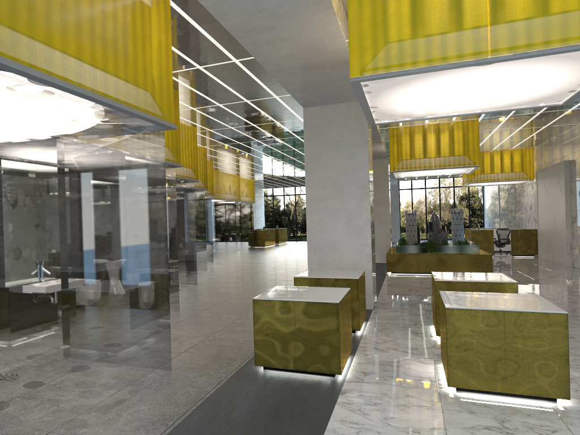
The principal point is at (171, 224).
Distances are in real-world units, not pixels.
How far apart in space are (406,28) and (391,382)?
4.77 metres

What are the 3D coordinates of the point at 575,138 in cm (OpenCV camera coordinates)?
(1653, -354, 1983)

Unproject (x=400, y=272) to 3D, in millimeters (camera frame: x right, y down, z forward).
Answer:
(9191, 1911, 19533)

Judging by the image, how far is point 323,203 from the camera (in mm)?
12872

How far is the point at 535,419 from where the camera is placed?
5506 millimetres

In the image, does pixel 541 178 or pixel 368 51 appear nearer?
pixel 368 51

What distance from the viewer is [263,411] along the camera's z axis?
19.6ft

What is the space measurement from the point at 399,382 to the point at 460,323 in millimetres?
1241

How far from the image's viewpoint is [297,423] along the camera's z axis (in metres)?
5.59

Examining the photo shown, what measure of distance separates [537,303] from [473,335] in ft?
3.51

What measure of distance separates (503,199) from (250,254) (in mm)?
19104

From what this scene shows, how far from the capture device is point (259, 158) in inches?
1094

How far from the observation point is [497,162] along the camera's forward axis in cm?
2681

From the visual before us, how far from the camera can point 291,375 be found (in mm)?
7330

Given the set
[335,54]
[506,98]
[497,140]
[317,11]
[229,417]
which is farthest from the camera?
[497,140]

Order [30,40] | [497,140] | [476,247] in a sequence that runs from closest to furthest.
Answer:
1. [30,40]
2. [476,247]
3. [497,140]

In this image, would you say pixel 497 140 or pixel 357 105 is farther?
pixel 497 140

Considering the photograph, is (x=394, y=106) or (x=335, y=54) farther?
(x=335, y=54)

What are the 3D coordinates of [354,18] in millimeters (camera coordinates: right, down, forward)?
(2362, -2663, 6236)

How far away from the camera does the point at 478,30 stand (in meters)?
5.64

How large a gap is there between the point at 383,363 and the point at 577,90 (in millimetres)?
5000

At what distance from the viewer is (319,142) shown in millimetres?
12891

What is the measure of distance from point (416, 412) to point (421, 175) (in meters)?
18.3
